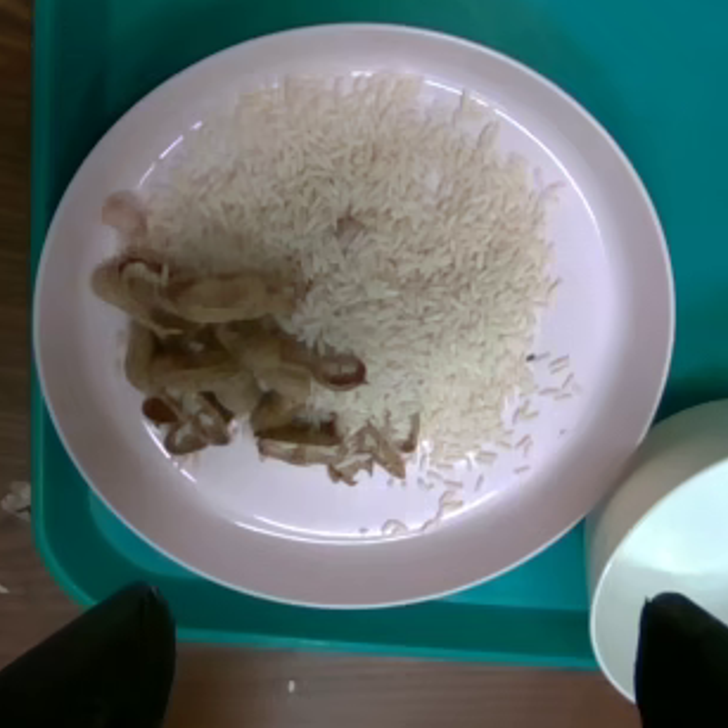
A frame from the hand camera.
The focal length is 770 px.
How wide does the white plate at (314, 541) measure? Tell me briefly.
The white plate at (314, 541) has a width of 0.182 meters.
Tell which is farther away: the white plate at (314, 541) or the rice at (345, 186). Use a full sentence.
Seen from the camera, of the white plate at (314, 541) and the rice at (345, 186) the further one is the white plate.
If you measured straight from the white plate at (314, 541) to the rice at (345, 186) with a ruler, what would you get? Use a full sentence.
From the white plate at (314, 541) to the rice at (345, 186) it is 0.124 meters.
